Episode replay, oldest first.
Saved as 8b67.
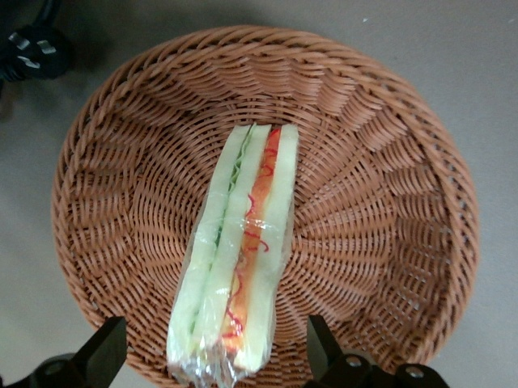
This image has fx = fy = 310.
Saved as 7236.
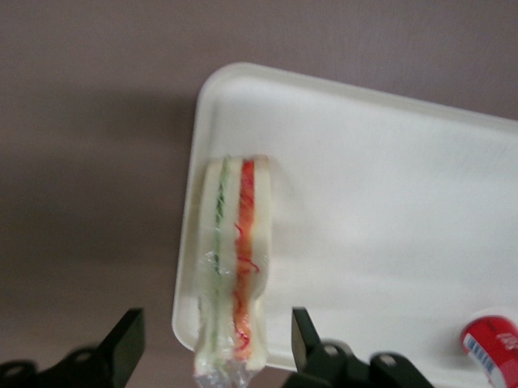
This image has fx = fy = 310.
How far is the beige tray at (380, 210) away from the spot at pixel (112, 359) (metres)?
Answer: I'd say 0.219 m.
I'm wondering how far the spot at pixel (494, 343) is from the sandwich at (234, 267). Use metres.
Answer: I get 0.245 m.
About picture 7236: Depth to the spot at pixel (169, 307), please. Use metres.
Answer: The depth is 0.298 m.
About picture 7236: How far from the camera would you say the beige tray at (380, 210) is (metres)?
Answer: Somewhere near 0.261 m.
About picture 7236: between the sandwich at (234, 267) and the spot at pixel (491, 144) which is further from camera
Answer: It's the spot at pixel (491, 144).
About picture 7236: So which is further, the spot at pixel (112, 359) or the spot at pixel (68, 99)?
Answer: The more distant is the spot at pixel (68, 99).
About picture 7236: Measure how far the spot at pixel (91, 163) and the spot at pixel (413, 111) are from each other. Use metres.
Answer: Somewhere around 0.257 m.
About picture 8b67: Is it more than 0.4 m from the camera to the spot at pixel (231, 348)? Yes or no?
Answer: no
